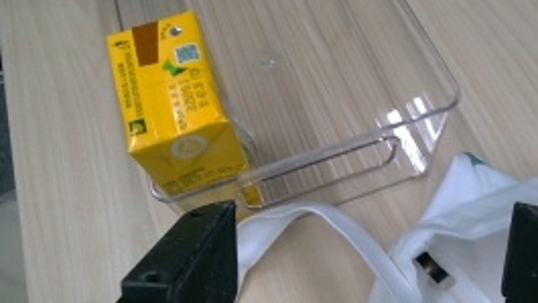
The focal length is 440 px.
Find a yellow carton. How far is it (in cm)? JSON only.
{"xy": [181, 133], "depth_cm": 17.0}
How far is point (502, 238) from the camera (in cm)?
24.5
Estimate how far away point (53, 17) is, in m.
0.356
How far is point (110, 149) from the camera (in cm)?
30.1
